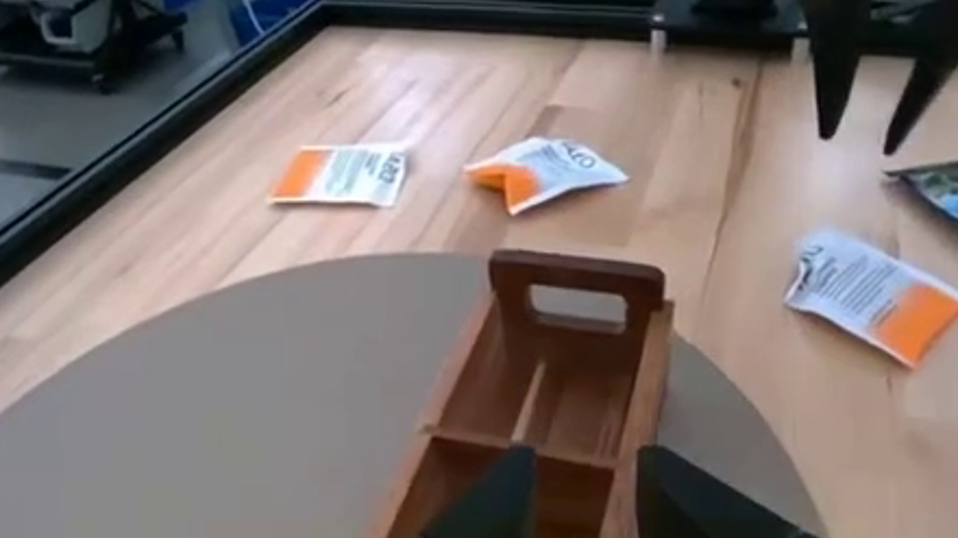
the orange-and-white sachet seen at (858,288) fingertip range (inches): 10.7
the wooden tray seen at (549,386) fingertip range (inches): 7.7
